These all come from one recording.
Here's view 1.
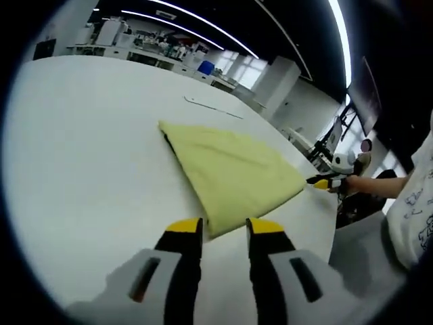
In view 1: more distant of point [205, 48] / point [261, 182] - Point [205, 48]
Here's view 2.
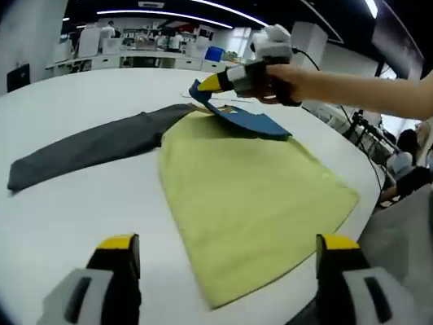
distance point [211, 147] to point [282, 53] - 21.8 cm
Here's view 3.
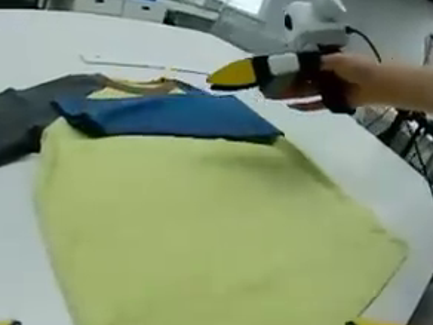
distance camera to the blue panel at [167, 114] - 39.0 cm
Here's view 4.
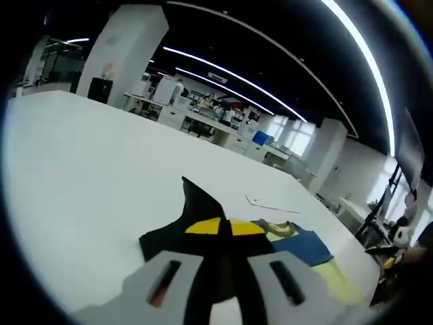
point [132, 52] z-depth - 151.0 cm
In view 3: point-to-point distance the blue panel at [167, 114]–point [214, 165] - 10.3 cm
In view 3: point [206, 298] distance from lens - 19.0 cm
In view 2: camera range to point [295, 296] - 12.6 cm
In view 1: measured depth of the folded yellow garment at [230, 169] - 24.7 cm
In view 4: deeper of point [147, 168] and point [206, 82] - Point [206, 82]
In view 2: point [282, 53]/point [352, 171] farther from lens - Point [352, 171]
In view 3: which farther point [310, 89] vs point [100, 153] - Point [310, 89]
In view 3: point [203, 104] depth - 45.8 cm
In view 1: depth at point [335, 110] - 362.6 cm
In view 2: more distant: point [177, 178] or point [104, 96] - Point [104, 96]
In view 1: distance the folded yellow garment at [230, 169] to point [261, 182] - 7.1 cm
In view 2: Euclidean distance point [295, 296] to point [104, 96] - 62.8 cm
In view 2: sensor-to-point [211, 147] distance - 31.0 cm
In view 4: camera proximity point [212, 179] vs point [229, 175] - Point [212, 179]
